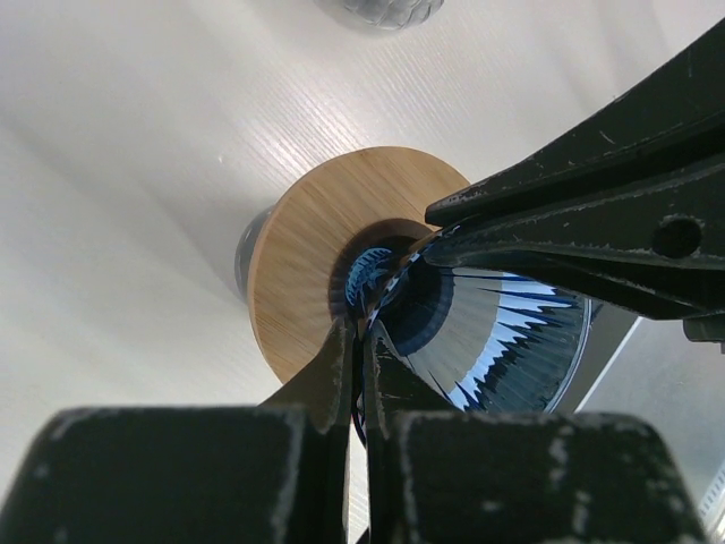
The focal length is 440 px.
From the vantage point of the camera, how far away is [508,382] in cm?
19.0

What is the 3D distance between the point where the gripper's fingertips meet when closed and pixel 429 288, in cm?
5.4

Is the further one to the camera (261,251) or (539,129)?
(539,129)

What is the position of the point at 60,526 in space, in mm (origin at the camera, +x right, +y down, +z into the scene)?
(-21, 17, 30)

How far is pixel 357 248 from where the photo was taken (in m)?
0.181

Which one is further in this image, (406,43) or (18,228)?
(406,43)

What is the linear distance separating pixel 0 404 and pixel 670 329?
0.646m

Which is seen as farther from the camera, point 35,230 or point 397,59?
point 397,59

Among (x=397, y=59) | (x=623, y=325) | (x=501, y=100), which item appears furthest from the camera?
(x=623, y=325)

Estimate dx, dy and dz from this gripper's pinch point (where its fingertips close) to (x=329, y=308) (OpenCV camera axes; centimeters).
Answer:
(-1.3, -0.4, 3.0)

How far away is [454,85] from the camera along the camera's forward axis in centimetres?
35.3

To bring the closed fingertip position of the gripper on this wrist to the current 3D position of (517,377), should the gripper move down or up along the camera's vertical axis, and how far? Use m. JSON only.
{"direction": "down", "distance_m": 0.026}

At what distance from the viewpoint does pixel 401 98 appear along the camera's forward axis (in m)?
0.334

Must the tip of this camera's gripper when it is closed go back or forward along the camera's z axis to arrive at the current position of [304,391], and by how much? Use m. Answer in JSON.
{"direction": "back", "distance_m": 0.062}

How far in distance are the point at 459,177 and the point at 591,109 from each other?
1.023 ft

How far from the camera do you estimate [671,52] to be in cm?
46.7

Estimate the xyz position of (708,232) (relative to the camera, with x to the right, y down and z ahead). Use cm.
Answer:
(6.3, -0.8, 8.1)

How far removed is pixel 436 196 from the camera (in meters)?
0.194

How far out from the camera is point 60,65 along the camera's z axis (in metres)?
0.240

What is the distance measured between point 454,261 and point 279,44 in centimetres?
22.4

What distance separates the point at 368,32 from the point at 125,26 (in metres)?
0.157

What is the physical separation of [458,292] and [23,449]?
26.7cm

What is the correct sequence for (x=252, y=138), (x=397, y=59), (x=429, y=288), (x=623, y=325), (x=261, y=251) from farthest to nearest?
1. (x=623, y=325)
2. (x=397, y=59)
3. (x=252, y=138)
4. (x=429, y=288)
5. (x=261, y=251)

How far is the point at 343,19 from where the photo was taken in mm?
306

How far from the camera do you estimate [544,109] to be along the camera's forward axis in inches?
15.70

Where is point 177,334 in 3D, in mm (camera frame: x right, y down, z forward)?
(-123, 39, 287)

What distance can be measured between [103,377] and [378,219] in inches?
8.20
